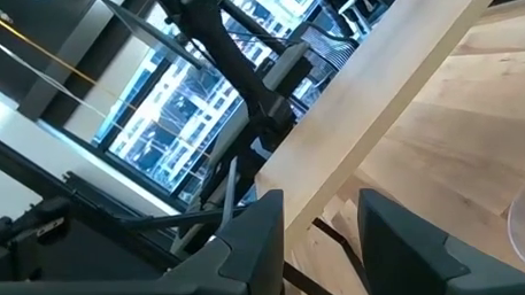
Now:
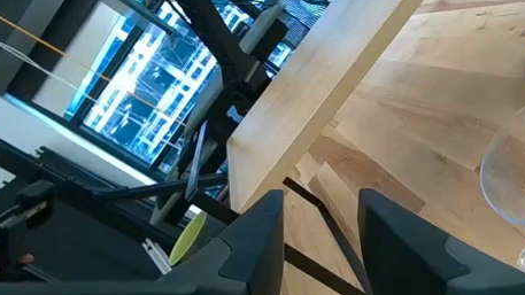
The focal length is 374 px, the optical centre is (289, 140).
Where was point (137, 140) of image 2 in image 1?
[158, 167]
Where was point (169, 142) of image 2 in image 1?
[190, 171]
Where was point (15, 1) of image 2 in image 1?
[55, 34]
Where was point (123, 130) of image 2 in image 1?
[145, 157]
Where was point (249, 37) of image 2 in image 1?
[274, 74]
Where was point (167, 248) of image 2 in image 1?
hidden
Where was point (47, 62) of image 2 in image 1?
[80, 91]
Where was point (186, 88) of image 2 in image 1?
[208, 118]
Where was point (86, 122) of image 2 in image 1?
[111, 148]
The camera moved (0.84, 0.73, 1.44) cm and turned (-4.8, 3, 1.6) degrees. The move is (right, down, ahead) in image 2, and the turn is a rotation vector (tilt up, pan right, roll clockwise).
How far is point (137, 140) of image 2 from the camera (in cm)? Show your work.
In image 1: (158, 167)
Lens distortion: small
With the camera's turn undone = (158, 167) rotated by (4.8, -3, -1.6) degrees = (136, 140)
Parallax in x = 136 - 137 = -1 px, too small to triangulate
Depth by eye: about 353.9 cm
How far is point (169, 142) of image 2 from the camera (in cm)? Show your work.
In image 1: (190, 171)
Lens distortion: small
With the camera's turn undone = (190, 171) rotated by (4.8, -3, -1.6) degrees = (170, 143)
Parallax in x = 170 - 169 = 1 px, too small to triangulate
Depth by eye: about 358.7 cm
